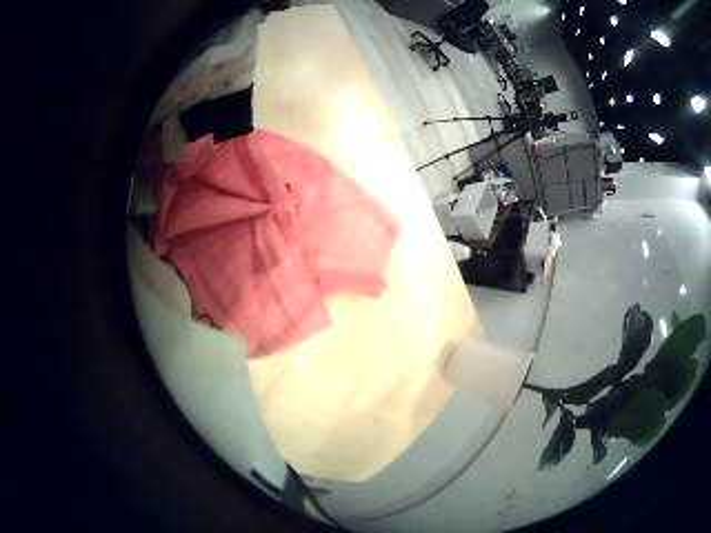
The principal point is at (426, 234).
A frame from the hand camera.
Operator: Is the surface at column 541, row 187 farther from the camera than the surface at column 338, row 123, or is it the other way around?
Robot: The more distant is the surface at column 541, row 187.
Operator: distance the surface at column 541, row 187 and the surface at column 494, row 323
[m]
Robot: They're about 1.478 m apart.
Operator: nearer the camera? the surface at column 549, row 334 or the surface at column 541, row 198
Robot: The surface at column 549, row 334 is the nearer one.
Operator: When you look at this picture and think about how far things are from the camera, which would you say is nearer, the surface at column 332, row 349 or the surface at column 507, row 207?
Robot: The surface at column 332, row 349 is closer to the camera.
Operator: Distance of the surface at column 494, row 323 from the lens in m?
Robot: Close to 1.049 m.
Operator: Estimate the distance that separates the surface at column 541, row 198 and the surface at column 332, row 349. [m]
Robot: That's roughly 2.109 m.
